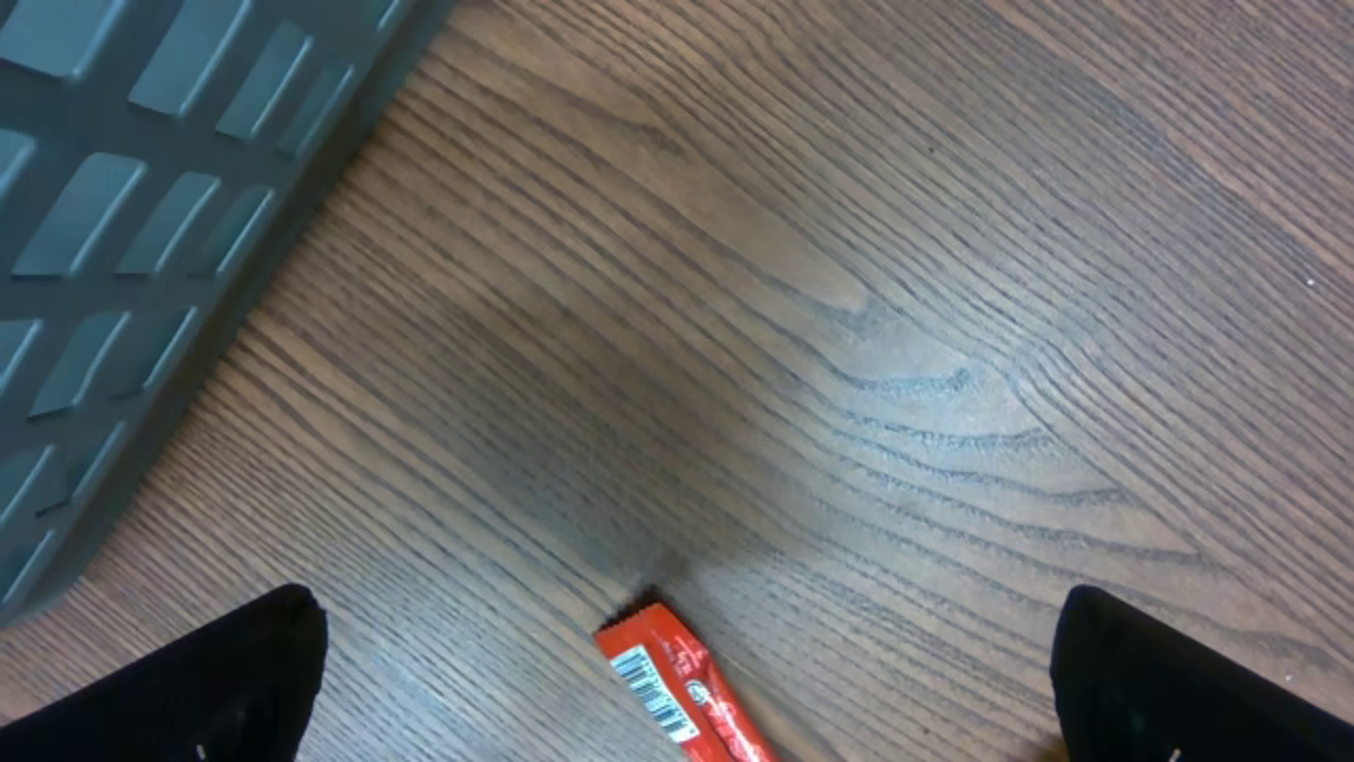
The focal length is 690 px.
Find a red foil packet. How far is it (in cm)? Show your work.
Position in the image: (650, 646)
Edges: (657, 719), (718, 670)
Apparent span = √((718 - 657)² + (719 - 670)²) = 78 px
True span ≈ 2.5 cm
Distance from the camera = focal length × true span / apparent span = 690 × 2.5 / 78 = 22.1 cm
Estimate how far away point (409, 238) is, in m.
0.219
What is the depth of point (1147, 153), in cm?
20.8
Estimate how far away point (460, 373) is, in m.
0.222
